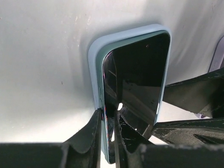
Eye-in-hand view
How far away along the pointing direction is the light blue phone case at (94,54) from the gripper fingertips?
16 mm
